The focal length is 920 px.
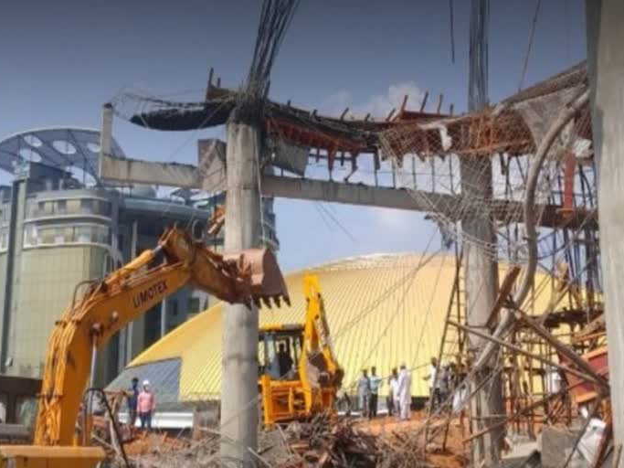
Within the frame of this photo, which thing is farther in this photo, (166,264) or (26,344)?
(26,344)

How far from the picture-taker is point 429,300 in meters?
44.0

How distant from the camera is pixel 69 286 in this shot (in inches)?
2713

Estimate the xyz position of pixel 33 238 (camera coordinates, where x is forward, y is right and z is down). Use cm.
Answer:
(6945, -2102, 31)

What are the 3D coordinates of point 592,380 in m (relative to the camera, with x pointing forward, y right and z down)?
(11.71, 3.60, 1.88)

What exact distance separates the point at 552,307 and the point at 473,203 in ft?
13.9

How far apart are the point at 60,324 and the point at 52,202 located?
60.7 m

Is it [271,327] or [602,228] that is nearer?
[602,228]

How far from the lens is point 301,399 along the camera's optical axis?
21739 mm

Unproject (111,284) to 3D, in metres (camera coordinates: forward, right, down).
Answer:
(11.13, -2.43, 0.61)

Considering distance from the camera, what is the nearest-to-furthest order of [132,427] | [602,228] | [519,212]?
[602,228]
[519,212]
[132,427]

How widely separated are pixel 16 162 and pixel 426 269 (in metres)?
38.8

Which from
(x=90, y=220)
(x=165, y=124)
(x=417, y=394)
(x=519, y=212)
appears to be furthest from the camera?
(x=90, y=220)

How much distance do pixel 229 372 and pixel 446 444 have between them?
5.08 m

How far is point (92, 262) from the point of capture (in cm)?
6815

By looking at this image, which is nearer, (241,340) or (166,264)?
(166,264)

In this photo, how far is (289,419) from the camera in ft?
70.6

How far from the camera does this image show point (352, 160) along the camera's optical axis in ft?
78.2

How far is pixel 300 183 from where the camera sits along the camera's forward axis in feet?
73.9

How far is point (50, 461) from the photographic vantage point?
30.1ft

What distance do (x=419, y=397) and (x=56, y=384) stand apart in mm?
28966

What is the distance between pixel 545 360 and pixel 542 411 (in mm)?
11363

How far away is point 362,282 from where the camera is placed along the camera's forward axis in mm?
49533
